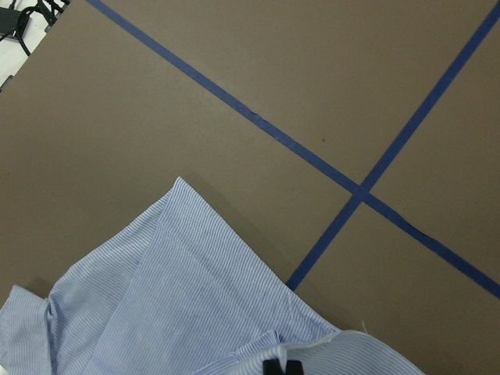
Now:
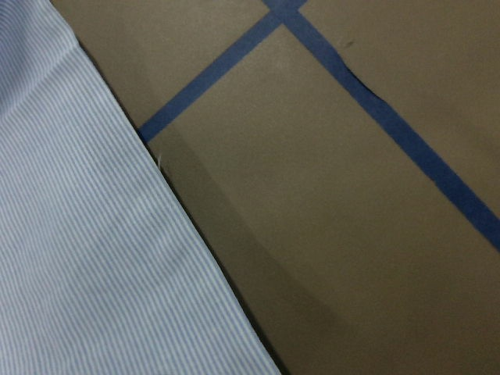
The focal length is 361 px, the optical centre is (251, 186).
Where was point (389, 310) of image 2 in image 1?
[470, 356]
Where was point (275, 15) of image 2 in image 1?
[356, 197]
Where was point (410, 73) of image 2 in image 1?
[443, 220]
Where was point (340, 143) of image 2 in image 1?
[416, 266]
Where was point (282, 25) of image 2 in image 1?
[362, 202]
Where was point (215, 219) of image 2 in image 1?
[355, 325]
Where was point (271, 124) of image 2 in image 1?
[372, 262]
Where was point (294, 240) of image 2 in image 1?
[406, 328]
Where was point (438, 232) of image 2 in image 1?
[484, 306]
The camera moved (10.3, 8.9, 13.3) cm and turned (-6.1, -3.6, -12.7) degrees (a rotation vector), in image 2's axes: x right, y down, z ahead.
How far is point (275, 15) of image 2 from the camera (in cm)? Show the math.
In image 1: (356, 197)
Lens distortion: small
Corrected for the turn = (356, 197) rotated by (6.1, 3.6, 12.7) degrees = (380, 184)
Parallax in y = 184 - 15 = 169 px
Pixels from centre = 184 - 186 = -2 px
Depth = (focal length * move down - pixels from centre * move ahead) / parallax = (361 * 8.9 - (-2) * 13.3) / 169 = (3212.9 - (-26.6)) / 169 = 3239.5 / 169 = 19.2 cm
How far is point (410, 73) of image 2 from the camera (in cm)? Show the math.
In image 1: (443, 220)
Lens distortion: small
Corrected for the turn = (443, 220) rotated by (6.1, 3.6, 12.7) degrees = (462, 227)
Parallax in y = 227 - 73 = 154 px
Pixels from centre = 227 - 186 = 41 px
Depth = (focal length * move down - pixels from centre * move ahead) / parallax = (361 * 8.9 - 41 * 13.3) / 154 = (3212.9 - 545.3) / 154 = 2667.6 / 154 = 17.3 cm
